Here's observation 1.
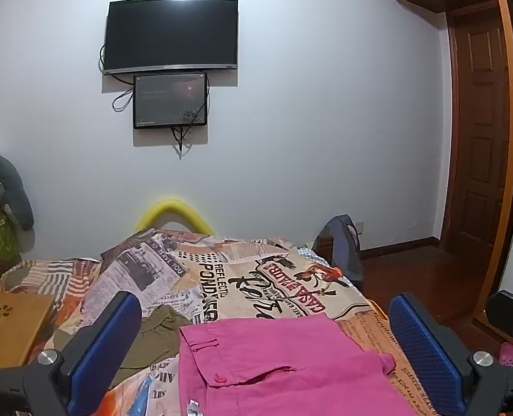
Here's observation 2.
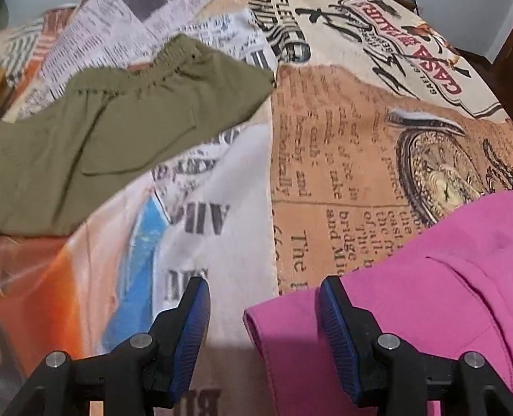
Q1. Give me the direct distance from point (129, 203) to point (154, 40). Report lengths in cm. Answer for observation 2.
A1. 29 centimetres

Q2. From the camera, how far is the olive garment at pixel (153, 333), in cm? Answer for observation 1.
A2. 59 centimetres

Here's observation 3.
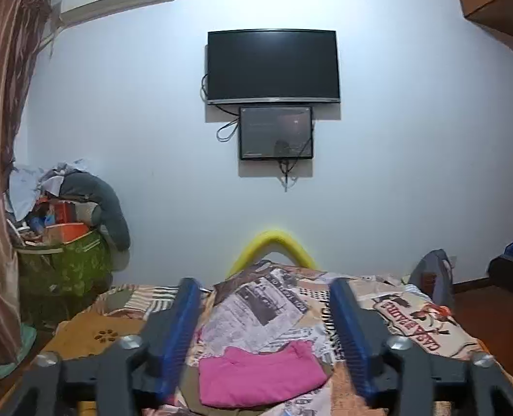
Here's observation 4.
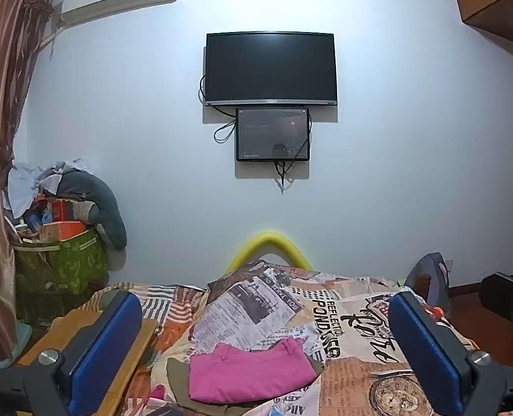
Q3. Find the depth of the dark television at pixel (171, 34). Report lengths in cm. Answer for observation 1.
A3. 137 centimetres

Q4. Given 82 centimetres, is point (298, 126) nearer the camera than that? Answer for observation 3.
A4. no

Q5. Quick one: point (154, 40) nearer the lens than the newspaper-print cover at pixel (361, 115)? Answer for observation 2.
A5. no

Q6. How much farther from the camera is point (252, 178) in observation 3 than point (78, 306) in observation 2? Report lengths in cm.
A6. 151 centimetres

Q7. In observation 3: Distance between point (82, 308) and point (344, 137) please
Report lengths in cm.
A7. 178 centimetres

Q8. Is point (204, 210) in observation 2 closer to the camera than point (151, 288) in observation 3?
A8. yes

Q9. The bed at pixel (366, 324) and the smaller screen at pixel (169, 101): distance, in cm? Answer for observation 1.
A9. 138 centimetres

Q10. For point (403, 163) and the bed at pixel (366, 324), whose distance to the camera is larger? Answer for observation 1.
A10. point (403, 163)

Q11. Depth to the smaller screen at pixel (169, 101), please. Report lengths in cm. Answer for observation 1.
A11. 146 centimetres

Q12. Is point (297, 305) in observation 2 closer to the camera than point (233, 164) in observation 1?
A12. yes

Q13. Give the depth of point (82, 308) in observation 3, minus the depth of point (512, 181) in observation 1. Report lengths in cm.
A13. 40 centimetres

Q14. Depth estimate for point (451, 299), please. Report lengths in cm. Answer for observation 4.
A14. 177 centimetres

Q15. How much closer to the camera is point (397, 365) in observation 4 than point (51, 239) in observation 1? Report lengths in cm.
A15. 98 centimetres

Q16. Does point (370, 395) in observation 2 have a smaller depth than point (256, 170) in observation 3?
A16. yes

